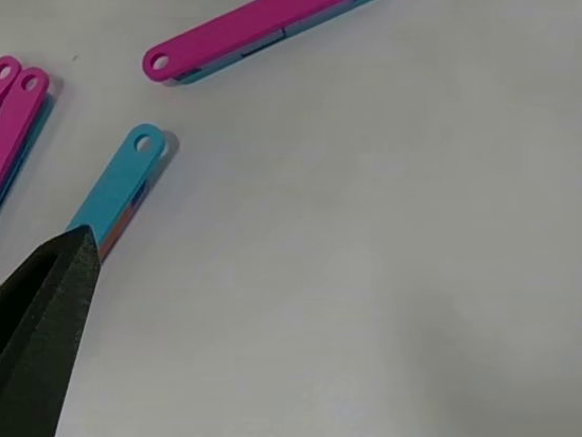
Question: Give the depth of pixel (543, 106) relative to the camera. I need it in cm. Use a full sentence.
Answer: In camera coordinates, pixel (543, 106) has a depth of 29.3cm.

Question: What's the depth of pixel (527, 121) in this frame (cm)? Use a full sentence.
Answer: Pixel (527, 121) lies at roughly 29.2cm from the camera.

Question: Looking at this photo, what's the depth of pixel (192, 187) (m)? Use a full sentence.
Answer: Looking through the camera, pixel (192, 187) is about 0.326m away.

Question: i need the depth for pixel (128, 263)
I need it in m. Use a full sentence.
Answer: The camera is separated from pixel (128, 263) by 0.319m.

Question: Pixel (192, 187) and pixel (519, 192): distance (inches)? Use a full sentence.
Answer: As the crow flies, pixel (192, 187) to pixel (519, 192) is 5.8in.

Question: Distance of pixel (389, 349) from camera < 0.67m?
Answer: yes

